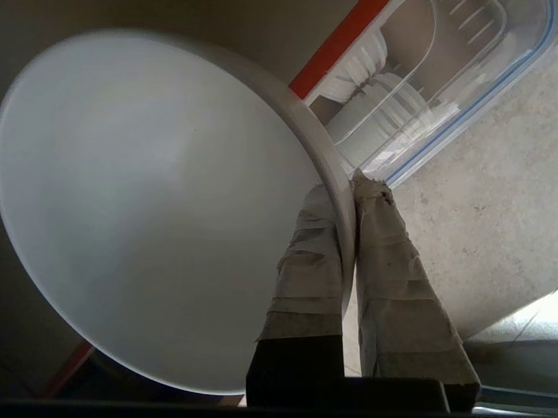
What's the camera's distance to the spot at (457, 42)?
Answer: Roughly 31.3 cm
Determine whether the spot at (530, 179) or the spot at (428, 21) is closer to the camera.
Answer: The spot at (428, 21)
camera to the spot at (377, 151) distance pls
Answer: Roughly 36.3 cm
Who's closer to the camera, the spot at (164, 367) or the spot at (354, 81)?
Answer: The spot at (164, 367)
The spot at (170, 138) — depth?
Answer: Roughly 16.7 cm
